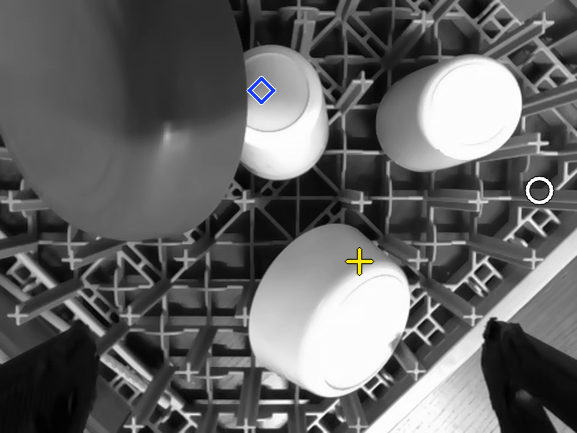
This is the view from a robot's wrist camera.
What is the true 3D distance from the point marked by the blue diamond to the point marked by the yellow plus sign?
115 mm
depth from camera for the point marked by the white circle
308 mm
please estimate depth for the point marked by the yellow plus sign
239 mm
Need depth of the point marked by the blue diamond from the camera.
213 mm
